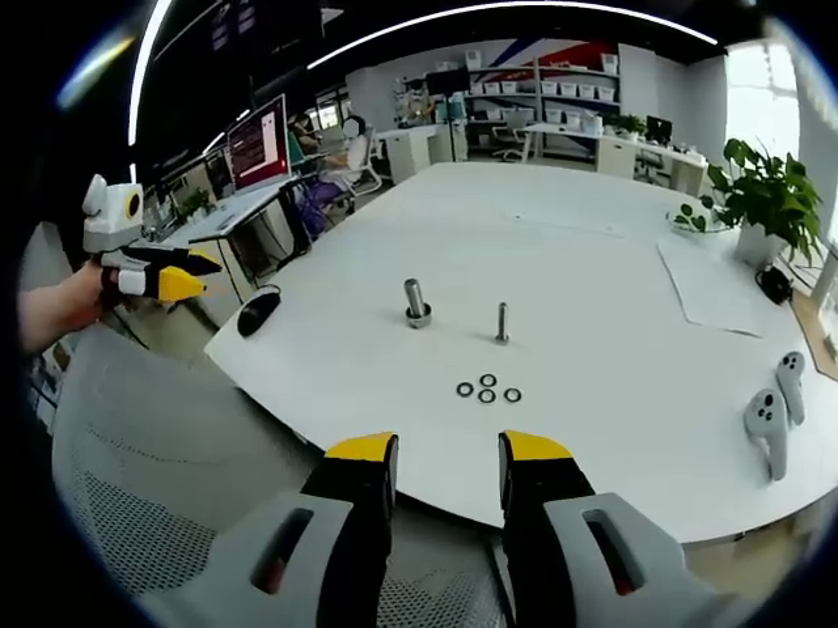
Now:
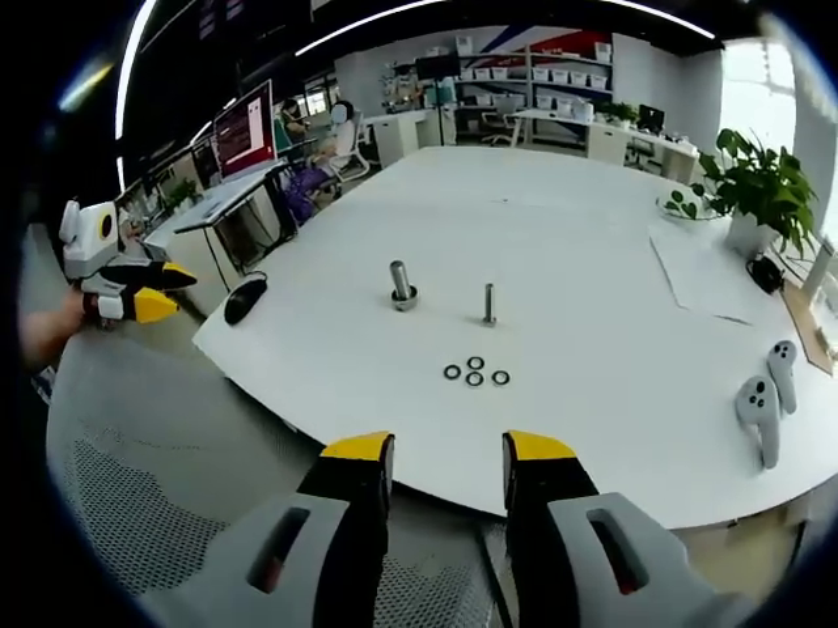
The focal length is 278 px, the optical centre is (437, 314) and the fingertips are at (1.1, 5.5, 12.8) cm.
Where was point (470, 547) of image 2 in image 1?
[479, 560]
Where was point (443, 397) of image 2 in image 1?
[455, 413]
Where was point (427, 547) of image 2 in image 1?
[434, 559]
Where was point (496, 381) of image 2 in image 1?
[508, 399]
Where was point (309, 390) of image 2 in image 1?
[322, 404]
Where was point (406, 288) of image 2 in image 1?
[420, 305]
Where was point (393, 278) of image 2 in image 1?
[407, 295]
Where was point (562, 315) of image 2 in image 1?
[573, 333]
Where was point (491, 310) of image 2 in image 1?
[504, 328]
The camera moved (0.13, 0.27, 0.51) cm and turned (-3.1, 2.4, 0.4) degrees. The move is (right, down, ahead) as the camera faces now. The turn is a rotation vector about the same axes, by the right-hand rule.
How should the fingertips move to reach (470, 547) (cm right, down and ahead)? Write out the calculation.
Match in image 1: (479, 560)
Lens distortion: too large to triangulate
Estimated depth ≈ 16.6 cm
Right of the camera ≈ 2.7 cm
Down from the camera ≈ 19.2 cm
From the fingertips = (right, down, depth) - fingertips = (2.7, 19.2, 16.6) - (1.1, 5.5, 12.8) = (1.6, 13.7, 3.8) cm
Is that point where the fingertips would close? no
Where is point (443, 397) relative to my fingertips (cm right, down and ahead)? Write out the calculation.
Match in image 1: (455, 413)
Lens distortion: small
Without the rotation = (455, 413) rotated by (3.1, -2.4, -0.4) degrees = (444, 396)
Shift in x = 444 - 443 = 1 px, too small to triangulate
Estimated depth ≈ 27.8 cm
Right of the camera ≈ 0.6 cm
Down from the camera ≈ 8.6 cm
From the fingertips = (right, down, depth) - fingertips = (0.6, 8.6, 27.8) - (1.1, 5.5, 12.8) = (-0.5, 3.1, 15.0) cm
Is that point where the fingertips would close? no
